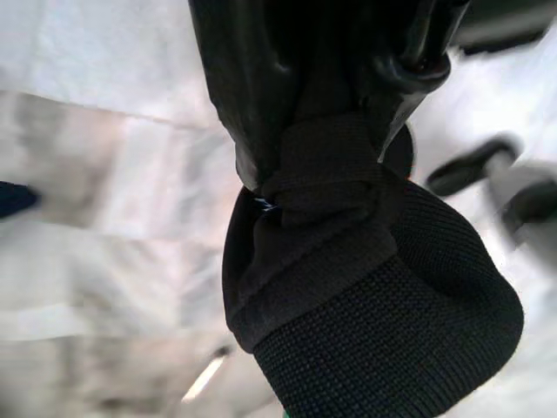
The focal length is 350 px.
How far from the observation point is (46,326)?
963 millimetres

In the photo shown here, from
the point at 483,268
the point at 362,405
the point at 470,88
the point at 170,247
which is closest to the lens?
the point at 362,405

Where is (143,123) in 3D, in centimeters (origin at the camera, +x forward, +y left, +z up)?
(74.3, 28.9, 19.9)

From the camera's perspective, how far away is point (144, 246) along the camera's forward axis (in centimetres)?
85.6

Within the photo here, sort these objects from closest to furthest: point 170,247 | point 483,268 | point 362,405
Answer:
1. point 362,405
2. point 483,268
3. point 170,247

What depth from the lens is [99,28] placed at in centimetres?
68.5

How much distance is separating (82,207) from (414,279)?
3.055 ft

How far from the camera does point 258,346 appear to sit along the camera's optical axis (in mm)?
72

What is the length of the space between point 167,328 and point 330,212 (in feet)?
3.162

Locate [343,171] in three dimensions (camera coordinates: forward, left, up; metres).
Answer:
(0.061, -0.011, 0.008)

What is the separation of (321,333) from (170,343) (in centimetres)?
98.4

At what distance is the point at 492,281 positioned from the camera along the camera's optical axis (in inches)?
3.13

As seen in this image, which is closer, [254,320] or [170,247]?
[254,320]

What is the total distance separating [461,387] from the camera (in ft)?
0.204

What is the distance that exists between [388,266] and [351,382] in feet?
0.074

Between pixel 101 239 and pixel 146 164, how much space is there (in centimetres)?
24.7

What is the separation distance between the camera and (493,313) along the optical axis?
0.235 feet

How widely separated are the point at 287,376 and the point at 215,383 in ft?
3.372

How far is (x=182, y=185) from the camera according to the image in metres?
0.787

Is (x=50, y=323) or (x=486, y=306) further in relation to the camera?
(x=50, y=323)

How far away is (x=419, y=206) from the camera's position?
0.083 meters

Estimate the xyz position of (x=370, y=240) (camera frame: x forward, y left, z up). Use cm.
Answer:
(6.4, -1.7, -0.5)

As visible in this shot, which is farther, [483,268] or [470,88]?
[470,88]
